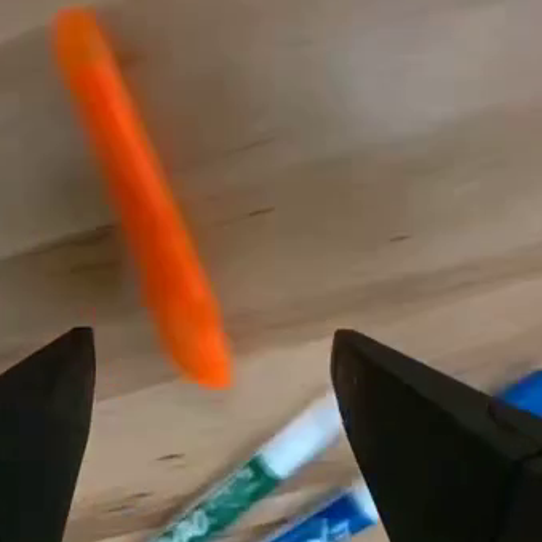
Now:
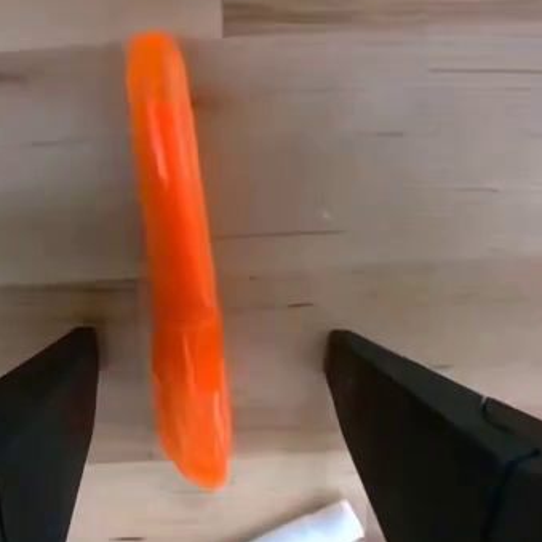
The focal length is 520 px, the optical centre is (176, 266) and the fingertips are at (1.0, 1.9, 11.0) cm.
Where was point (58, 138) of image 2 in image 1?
[24, 120]
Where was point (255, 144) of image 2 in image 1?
[182, 83]
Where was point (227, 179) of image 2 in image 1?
[169, 119]
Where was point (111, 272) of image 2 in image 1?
[104, 220]
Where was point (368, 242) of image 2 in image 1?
[297, 145]
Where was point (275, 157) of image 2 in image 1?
[202, 90]
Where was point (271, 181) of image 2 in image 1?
[203, 112]
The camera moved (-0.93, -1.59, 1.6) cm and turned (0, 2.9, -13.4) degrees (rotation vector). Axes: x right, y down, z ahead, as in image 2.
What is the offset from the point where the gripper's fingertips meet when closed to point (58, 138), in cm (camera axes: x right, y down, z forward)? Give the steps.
In image 1: (24, 120)
Lens distortion: small
Corrected for the turn = (24, 120) rotated by (0, -2.9, 13.4) degrees = (34, 83)
Parallax in y = 83 − 138 = -55 px
Pixels from centre = 83 − 266 = -183 px
Depth = (focal length × move down − pixels from centre × move ahead) ÷ parallax = (520 × (-1.59) − (-183) × 1.6) ÷ (-55) = (-826.8 − (-292.8)) ÷ (-55) = -534 ÷ (-55) = 9.7 cm
Right of the camera = (x − centre x) × depth ÷ focal length = (58 − 176) × 9.7 ÷ 520 = -2.2 cm
Down from the camera = (y − centre y) × depth ÷ focal length = (138 − 266) × 9.7 ÷ 520 = -2.4 cm
From the fingertips = (right, down, depth) − fingertips = (-2.2, -2.4, 9.7) − (1.0, 1.9, 11.0) = (-3.2, -4.3, -1.3) cm
Is that point where the fingertips would close? no
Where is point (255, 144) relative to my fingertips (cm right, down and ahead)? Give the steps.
In image 1: (182, 83)
Lens distortion: small
Corrected for the turn = (182, 83) rotated by (0, -2.9, 13.4) degrees = (198, 87)
Parallax in x = 198 − 255 = -57 px
Pixels from centre = 198 − 176 = 22 px
Depth = (focal length × move right − pixels from centre × move ahead) ÷ parallax = (520 × (-0.93) − 22 × 1.6) ÷ (-57) = (-483.6 − 35.2) ÷ (-57) = -518.8 ÷ (-57) = 9.1 cm
Right of the camera = (x − centre x) × depth ÷ focal length = (255 − 176) × 9.1 ÷ 520 = 1.4 cm
Down from the camera = (y − centre y) × depth ÷ focal length = (144 − 266) × 9.1 ÷ 520 = -2.1 cm
From the fingertips = (right, down, depth) − fingertips = (1.4, -2.1, 9.1) − (1.0, 1.9, 11.0) = (0.4, -4.0, -1.9) cm
Is that point where the fingertips would close? no
